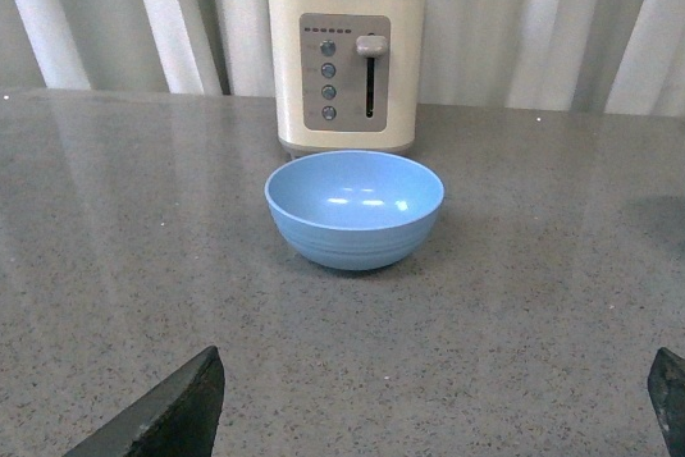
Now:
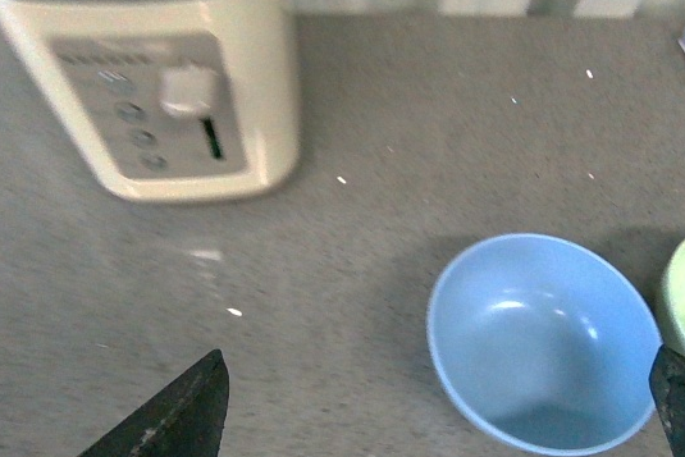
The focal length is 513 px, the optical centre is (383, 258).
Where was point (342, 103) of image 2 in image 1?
[439, 135]
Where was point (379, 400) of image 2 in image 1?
[481, 250]
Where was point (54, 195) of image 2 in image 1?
[243, 155]
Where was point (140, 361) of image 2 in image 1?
hidden
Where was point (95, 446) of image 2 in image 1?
on the gripper
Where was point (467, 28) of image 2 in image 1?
[526, 112]
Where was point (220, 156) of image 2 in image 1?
[370, 112]
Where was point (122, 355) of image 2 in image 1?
hidden
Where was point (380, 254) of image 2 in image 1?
[474, 194]
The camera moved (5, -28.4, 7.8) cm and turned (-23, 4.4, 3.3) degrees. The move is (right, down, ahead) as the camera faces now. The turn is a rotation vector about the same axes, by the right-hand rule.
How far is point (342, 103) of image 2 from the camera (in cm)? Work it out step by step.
Match in image 1: (439, 135)
Lens distortion: small
Without the rotation = (439, 135) rotated by (23, -4.4, -3.3) degrees = (391, -123)
Parallax in y = -123 - 103 = -226 px
Pixels from centre = -123 - 258 = -381 px
Depth = (focal length * move down - pixels from centre * move ahead) / parallax = (513 * (-28.4) - (-381) * 7.8) / (-226) = (-14569.2 - (-2971.8)) / (-226) = -11597.4 / (-226) = 51.3 cm
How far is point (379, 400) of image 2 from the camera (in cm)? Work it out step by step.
Match in image 1: (481, 250)
Lens distortion: small
Without the rotation = (481, 250) rotated by (23, -4.4, -3.3) degrees = (440, 27)
Parallax in y = 27 - 400 = -373 px
Pixels from centre = 27 - 258 = -231 px
Depth = (focal length * move down - pixels from centre * move ahead) / parallax = (513 * (-28.4) - (-231) * 7.8) / (-373) = (-14569.2 - (-1801.8)) / (-373) = -12767.4 / (-373) = 34.2 cm
